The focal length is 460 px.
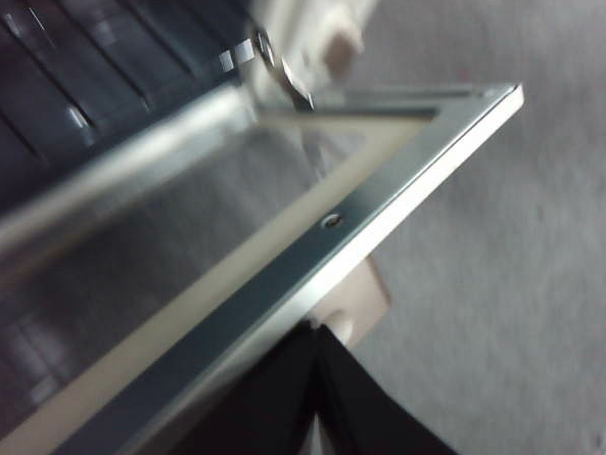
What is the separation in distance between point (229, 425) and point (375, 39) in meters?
0.358

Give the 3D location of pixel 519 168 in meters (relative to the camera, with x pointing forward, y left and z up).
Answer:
(0.364, -0.172, 0.047)

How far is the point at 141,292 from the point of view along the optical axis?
26.4 centimetres

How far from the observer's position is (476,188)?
1.139 ft

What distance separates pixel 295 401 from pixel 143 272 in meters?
0.203

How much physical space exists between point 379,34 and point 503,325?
24.5 centimetres

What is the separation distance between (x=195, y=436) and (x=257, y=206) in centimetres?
22.9

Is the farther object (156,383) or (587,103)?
(587,103)

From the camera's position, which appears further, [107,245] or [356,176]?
[107,245]

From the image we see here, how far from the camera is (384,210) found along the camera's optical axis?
0.381 ft

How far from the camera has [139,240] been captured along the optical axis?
0.274 metres

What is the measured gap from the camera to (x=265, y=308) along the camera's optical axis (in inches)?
4.04

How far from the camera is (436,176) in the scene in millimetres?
125

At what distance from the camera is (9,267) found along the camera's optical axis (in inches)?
9.97

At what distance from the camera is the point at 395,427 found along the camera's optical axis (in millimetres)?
73

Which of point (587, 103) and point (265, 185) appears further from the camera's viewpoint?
point (587, 103)

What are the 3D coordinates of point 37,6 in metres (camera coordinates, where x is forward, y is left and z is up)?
(0.282, 0.159, 0.132)

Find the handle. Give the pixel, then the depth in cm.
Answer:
[362, 302], 14.4 cm
